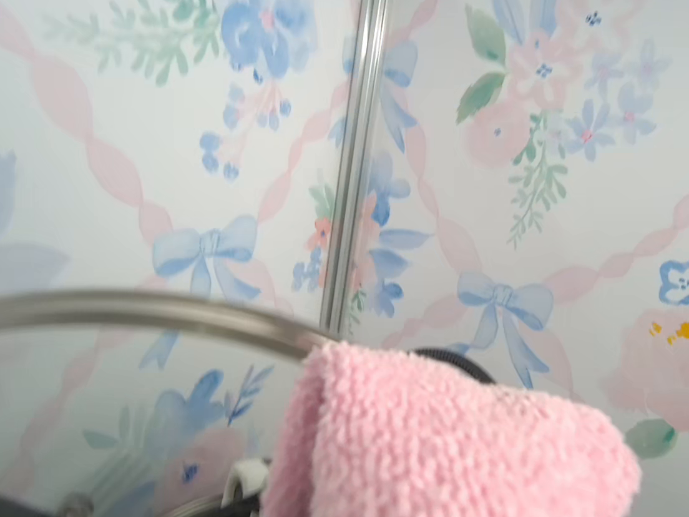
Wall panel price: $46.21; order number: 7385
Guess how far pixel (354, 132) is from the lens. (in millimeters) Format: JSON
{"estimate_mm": 702}
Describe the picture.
A fuzzy pink cloth is in front of a curved metallic rim, with pale wall panels behind decorated with flowers, ribbons and blue bows.
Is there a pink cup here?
No, there is no pink cup in view.
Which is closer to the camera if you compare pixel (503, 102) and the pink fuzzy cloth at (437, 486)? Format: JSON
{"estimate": "pink fuzzy cloth at (437, 486)"}
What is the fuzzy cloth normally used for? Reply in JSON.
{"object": "fuzzy cloth", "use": "wiping or drying things"}
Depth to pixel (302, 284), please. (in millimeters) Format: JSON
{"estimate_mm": 725}
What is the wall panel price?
It is $46.21.
